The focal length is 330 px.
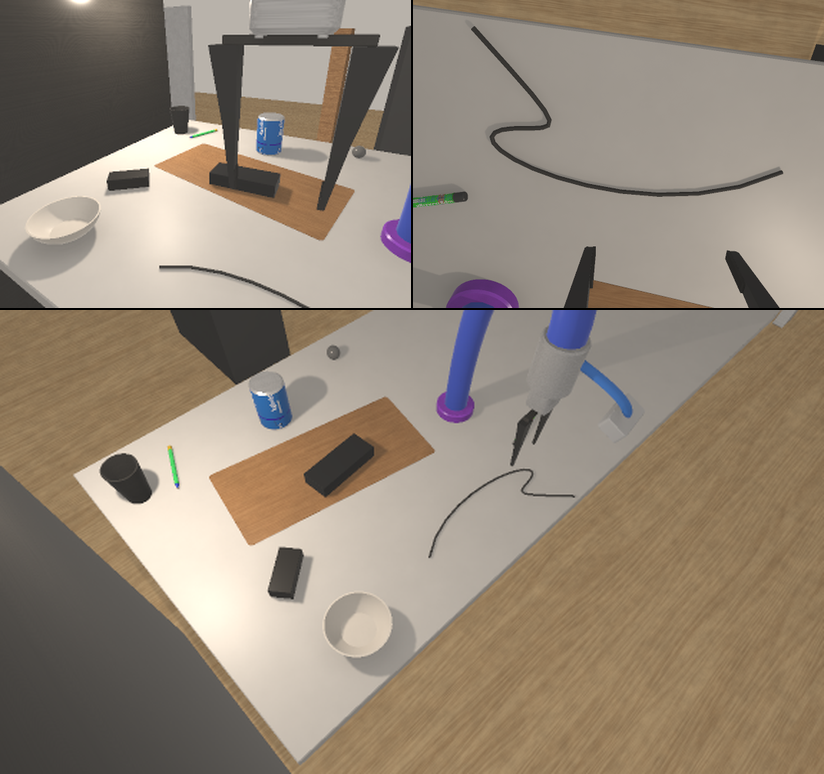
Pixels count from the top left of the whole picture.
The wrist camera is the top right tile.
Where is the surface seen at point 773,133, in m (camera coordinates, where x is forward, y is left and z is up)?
(0.357, -0.165, 0.023)

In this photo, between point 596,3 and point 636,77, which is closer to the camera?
point 636,77

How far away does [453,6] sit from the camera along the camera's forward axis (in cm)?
107.4

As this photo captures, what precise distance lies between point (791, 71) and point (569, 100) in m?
0.223

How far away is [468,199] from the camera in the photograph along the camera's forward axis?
15.03 inches

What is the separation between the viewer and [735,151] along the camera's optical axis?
0.365 metres

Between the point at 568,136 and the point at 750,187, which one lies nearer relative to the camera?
the point at 568,136

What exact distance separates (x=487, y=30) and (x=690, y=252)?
339 millimetres

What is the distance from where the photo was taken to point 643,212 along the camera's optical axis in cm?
39.4

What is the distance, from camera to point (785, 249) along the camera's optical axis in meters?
0.419

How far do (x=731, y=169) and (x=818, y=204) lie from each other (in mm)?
118

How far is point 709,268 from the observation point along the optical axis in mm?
429

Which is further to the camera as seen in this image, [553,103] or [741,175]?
[741,175]

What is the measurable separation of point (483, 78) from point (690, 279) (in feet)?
1.146

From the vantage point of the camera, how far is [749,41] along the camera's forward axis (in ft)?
3.731

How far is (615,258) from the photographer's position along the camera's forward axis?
0.419 metres

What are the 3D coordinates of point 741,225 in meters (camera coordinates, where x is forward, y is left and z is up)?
(0.403, -0.148, -0.086)

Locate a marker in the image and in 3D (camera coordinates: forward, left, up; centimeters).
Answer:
(426,201), at (36.9, 21.5, -5.3)
